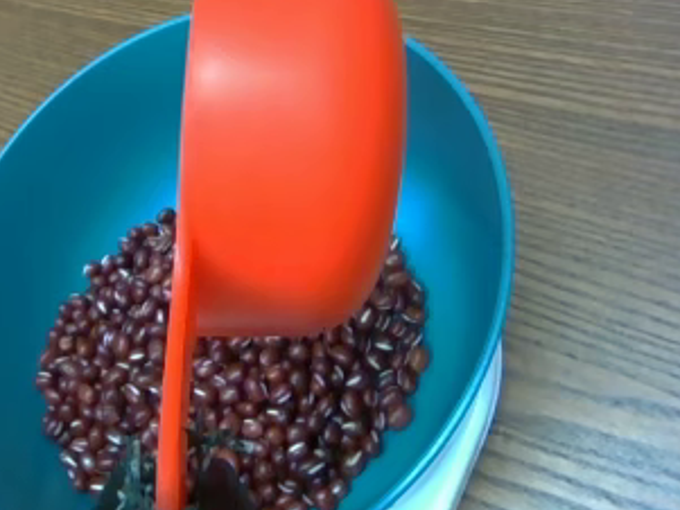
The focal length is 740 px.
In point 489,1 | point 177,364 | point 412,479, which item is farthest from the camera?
point 489,1

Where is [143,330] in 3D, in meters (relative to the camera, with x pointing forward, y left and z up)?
(0.232, 0.064, -0.025)

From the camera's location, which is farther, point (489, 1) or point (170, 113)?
point (489, 1)

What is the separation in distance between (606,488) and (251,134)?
198 mm

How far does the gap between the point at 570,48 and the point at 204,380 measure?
0.199 meters

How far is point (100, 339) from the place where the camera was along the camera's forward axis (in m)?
0.233

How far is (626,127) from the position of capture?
291mm

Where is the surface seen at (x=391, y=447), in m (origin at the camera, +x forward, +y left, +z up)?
(0.218, -0.013, -0.055)

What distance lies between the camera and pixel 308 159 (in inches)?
3.56

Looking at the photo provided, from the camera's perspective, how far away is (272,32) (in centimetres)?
9.0

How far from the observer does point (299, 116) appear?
0.090 meters

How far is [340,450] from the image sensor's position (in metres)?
0.217

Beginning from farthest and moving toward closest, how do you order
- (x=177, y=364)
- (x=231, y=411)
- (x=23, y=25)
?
(x=23, y=25) > (x=231, y=411) > (x=177, y=364)

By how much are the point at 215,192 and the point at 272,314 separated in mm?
21

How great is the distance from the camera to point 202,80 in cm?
8.7

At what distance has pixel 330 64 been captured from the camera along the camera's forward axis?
0.091 m

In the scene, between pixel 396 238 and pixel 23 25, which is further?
pixel 23 25

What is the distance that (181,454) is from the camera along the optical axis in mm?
79

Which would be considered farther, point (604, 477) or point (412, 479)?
point (604, 477)

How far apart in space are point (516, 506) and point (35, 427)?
15.1 centimetres

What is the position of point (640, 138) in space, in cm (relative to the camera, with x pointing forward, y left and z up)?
(28.8, -10.5, 4.2)

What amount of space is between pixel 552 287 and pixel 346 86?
0.646 feet

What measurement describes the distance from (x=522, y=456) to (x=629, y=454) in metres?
0.030
